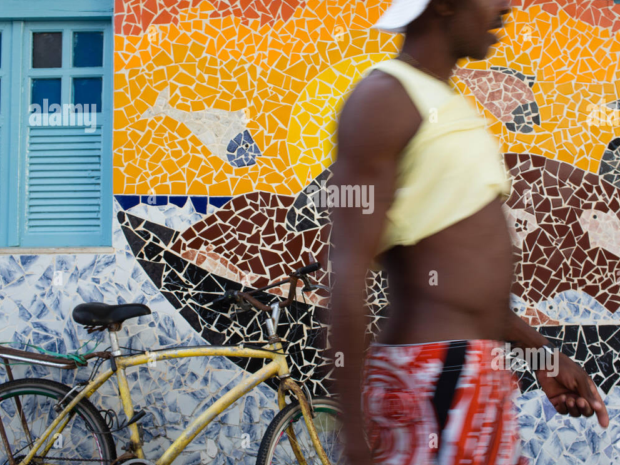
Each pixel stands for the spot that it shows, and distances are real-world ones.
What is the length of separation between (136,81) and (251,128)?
77 cm

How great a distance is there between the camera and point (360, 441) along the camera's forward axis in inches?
45.5

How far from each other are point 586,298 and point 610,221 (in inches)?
20.7

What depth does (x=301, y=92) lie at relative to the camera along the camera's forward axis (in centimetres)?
395

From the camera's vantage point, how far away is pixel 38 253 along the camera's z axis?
3.89 meters

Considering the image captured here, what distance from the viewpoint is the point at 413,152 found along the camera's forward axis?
4.09 ft

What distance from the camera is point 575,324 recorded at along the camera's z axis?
386 centimetres

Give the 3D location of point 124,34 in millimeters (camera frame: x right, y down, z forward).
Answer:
(-1161, -1247, 3924)

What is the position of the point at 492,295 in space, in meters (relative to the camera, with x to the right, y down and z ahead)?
(0.40, 0.14, 1.33)

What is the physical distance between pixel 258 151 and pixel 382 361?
2.79 metres

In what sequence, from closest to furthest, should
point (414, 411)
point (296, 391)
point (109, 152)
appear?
point (414, 411)
point (296, 391)
point (109, 152)

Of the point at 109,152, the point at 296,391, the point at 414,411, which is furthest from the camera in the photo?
the point at 109,152

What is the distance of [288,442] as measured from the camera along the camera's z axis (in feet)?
11.9

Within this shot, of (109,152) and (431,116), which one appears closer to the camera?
(431,116)

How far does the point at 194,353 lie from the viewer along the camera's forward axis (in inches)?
135

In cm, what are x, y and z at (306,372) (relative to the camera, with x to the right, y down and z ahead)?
(-2, 87, 385)

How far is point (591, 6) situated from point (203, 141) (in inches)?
106

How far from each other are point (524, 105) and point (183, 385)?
2.79 metres

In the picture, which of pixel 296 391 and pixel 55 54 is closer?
pixel 296 391

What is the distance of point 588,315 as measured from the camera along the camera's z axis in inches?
152

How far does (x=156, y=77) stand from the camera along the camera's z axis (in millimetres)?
3926

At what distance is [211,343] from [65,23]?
2.28 meters

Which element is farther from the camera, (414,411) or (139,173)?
(139,173)
